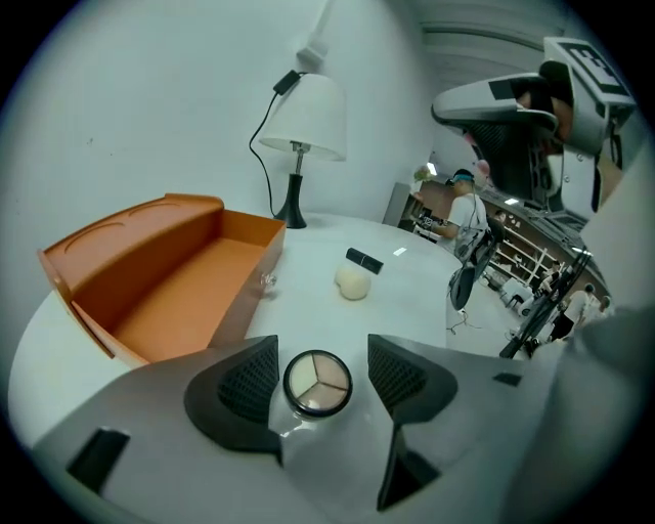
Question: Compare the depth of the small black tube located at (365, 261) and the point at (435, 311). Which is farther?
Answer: the small black tube located at (365, 261)

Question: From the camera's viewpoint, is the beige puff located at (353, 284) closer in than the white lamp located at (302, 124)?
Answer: yes

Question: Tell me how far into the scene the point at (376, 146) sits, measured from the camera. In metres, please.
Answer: 0.728 metres

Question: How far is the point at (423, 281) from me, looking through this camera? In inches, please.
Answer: 11.7 inches

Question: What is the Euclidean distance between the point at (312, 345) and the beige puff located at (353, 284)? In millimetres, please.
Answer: 90 millimetres

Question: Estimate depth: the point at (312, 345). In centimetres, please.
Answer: 13.5 centimetres

